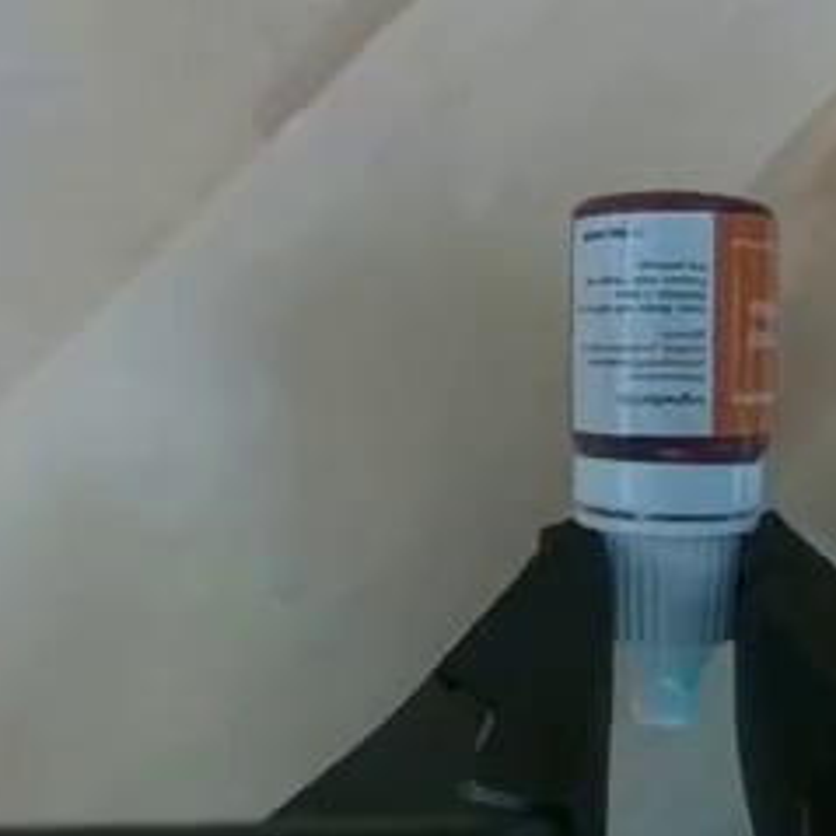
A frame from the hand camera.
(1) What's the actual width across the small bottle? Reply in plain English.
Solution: Best guess: 16 millimetres.
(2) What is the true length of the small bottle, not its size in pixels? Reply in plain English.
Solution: Roughly 47 millimetres at its longest.
